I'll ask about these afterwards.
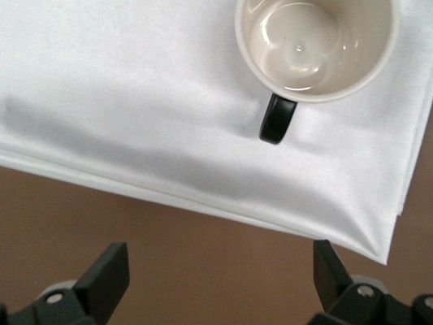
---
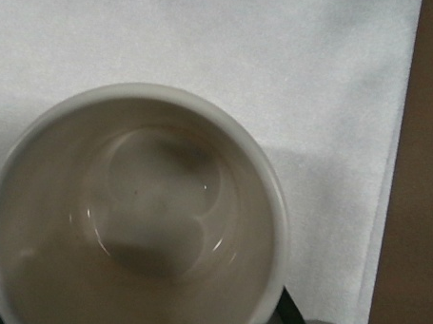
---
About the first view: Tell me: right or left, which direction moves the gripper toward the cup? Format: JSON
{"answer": "right"}

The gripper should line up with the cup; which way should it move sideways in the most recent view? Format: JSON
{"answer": "left"}

